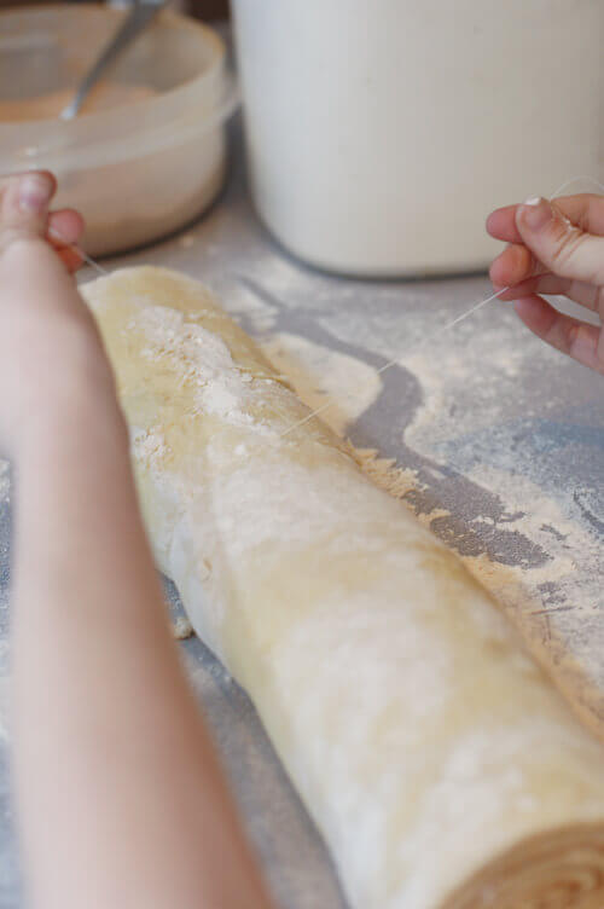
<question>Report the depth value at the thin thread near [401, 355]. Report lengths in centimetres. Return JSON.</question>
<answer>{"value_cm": 60.8}</answer>
